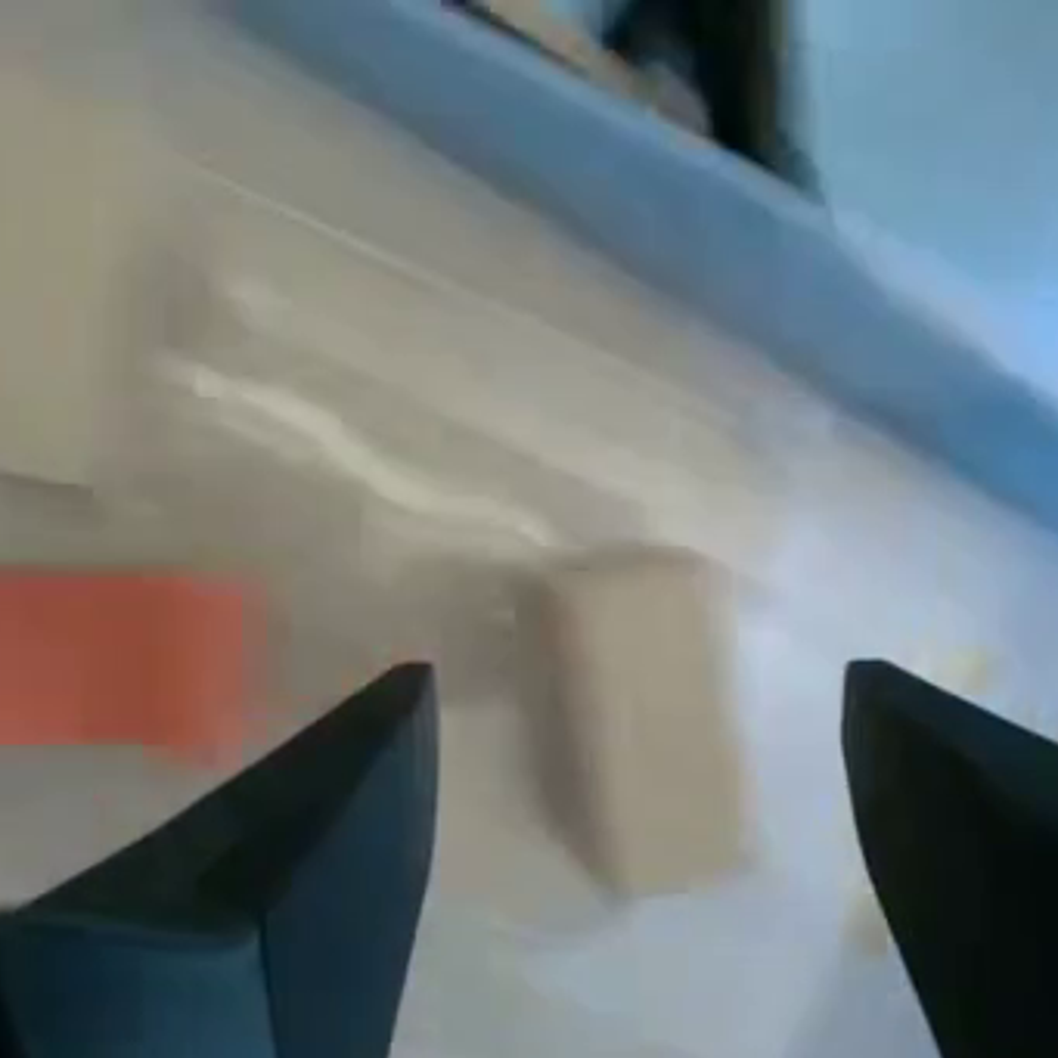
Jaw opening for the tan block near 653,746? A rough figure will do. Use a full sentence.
Measured across, the tan block near 653,746 comes to 34 mm.
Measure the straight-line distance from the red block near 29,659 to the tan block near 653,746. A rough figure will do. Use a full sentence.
Taking depth into account, the red block near 29,659 and the tan block near 653,746 are 111 mm apart.
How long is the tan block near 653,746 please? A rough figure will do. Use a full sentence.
The true length of the tan block near 653,746, not its pixel size, is 64 mm.
